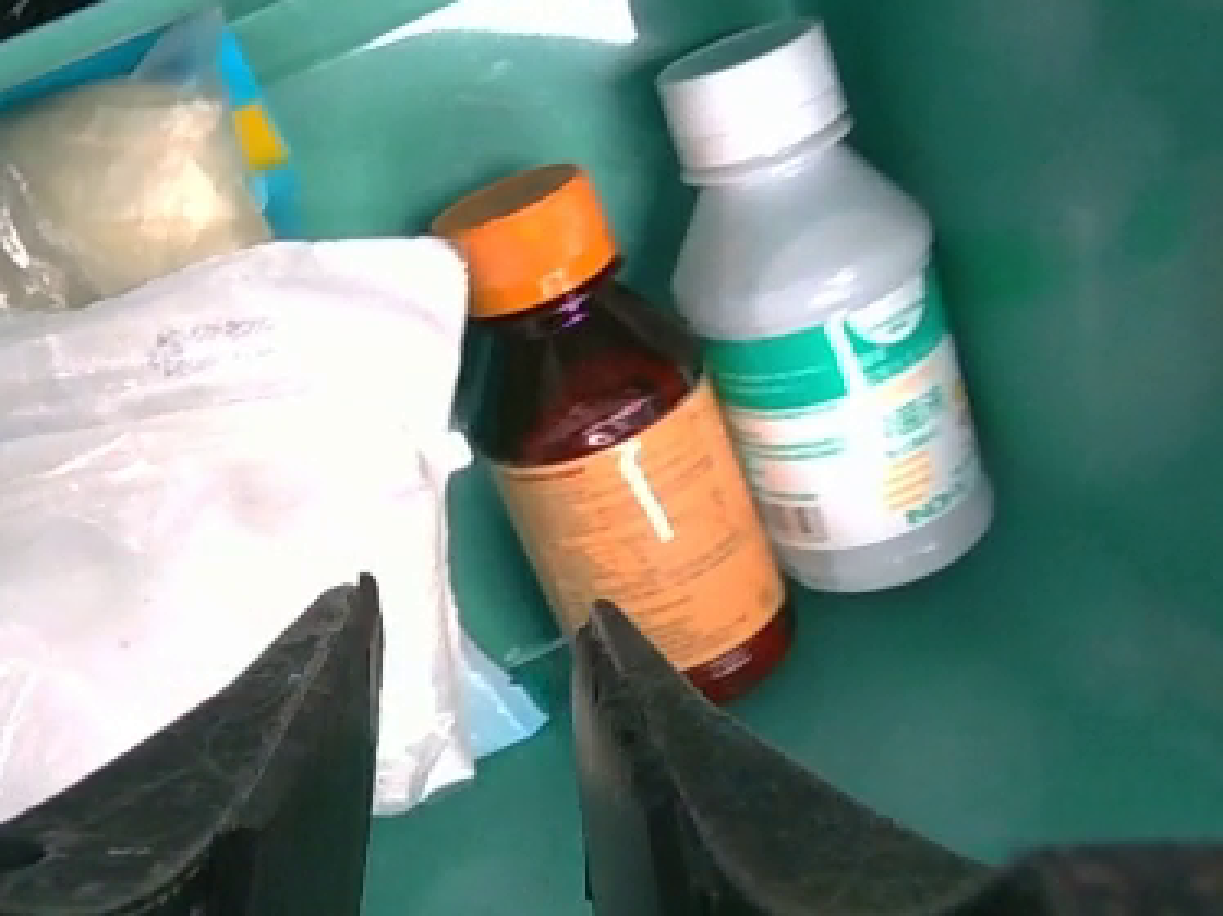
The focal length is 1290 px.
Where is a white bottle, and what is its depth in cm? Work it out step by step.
Location: (806, 279)
Endpoints: (715, 43), (927, 575)
Apparent span = √((927 − 715)² + (575 − 43)²) = 573 px
Real span ≈ 10.2 cm
Distance = focal length × real span ÷ apparent span = 1290 × 10.2 ÷ 573 = 23.0 cm
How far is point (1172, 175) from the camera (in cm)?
16.5
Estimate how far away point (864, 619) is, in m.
0.241
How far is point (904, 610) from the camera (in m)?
0.239
